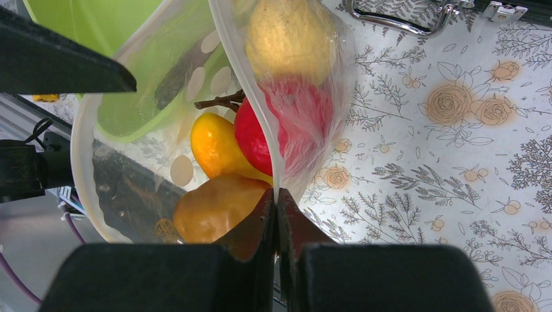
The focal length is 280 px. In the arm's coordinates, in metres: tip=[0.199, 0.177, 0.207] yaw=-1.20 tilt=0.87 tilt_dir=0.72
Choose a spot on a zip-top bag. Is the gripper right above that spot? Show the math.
Zip-top bag: pixel (312, 85)
Going straight down, the gripper lands at: (343, 163)
Offset right in the image: about 0.003 m
Offset up in the image: about 0.066 m
Image right, in the arm's axes = (cos(yaw), sin(yaw)) = (cos(-1.20), sin(-1.20)) = (0.362, -0.932)
Image up, in the arm's axes = (-sin(yaw), cos(yaw)) = (0.932, 0.362)
Move = offset right * image right + offset up * image up = 0.003 * (0.362, -0.932) + 0.066 * (0.932, 0.362) = (0.063, 0.021) m
Target = tip + move = (0.199, 0.177) + (0.063, 0.021) = (0.262, 0.198) m
Length of the move = sqrt(0.063^2 + 0.021^2) = 0.066 m
Lined up (within 0.02 m)? 0.066 >= 0.02, so no
